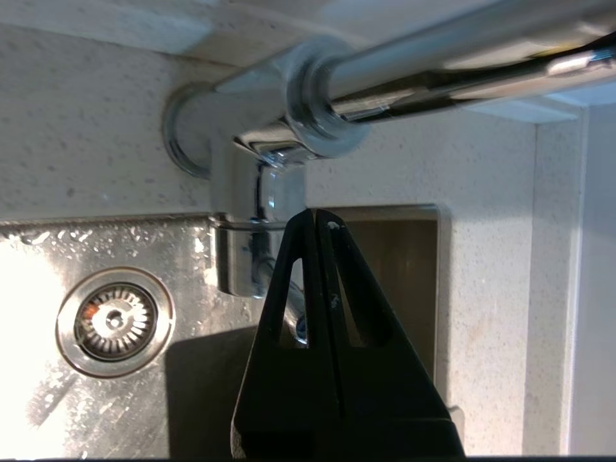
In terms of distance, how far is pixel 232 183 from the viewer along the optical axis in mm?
161

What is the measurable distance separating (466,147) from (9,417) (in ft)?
1.531

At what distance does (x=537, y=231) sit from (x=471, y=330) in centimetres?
14.1

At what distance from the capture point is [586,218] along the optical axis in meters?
0.438

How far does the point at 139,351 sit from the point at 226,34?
33.7 cm

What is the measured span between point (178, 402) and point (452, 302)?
0.307 meters

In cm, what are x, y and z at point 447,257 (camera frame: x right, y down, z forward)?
(12.3, 2.4, 37.8)

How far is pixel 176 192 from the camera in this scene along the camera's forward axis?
0.219 m

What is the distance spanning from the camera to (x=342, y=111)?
13.6 centimetres

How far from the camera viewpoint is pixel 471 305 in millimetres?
401

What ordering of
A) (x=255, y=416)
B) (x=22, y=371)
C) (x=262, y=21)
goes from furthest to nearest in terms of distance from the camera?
(x=22, y=371) → (x=262, y=21) → (x=255, y=416)

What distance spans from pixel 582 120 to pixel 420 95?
400 mm

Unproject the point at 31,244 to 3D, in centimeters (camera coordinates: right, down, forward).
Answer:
(-23.6, 1.1, 34.2)

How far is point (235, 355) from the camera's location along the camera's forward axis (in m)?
0.494

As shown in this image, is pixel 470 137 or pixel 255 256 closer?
pixel 255 256

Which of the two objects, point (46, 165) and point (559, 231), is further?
point (559, 231)

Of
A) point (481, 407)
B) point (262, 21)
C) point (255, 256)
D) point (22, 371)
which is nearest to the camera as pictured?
point (255, 256)

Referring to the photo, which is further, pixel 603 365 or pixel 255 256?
pixel 603 365

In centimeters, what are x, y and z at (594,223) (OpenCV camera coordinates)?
(28.6, -0.7, 43.4)

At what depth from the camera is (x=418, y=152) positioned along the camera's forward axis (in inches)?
13.29

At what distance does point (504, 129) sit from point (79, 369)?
46.6 cm

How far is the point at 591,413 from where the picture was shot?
44.9cm

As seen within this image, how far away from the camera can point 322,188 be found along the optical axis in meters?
0.284
